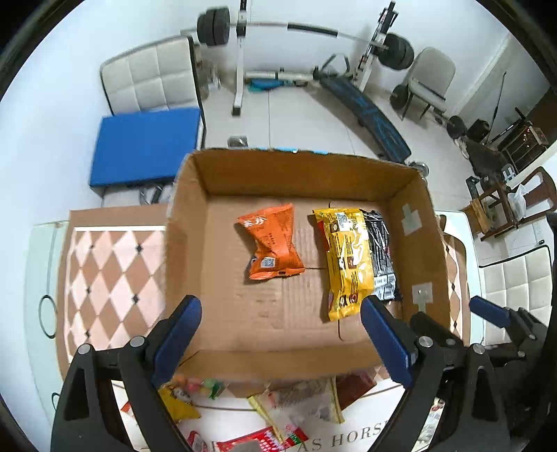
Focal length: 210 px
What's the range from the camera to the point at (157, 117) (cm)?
roughly 62.3 cm
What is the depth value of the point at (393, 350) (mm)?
roughly 72 mm
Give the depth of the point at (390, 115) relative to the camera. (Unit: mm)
roughly 1671 mm
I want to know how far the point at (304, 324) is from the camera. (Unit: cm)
roughly 26.4 cm
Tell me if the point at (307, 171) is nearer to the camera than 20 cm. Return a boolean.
false
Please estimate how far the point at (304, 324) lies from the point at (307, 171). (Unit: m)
roughly 0.196 m
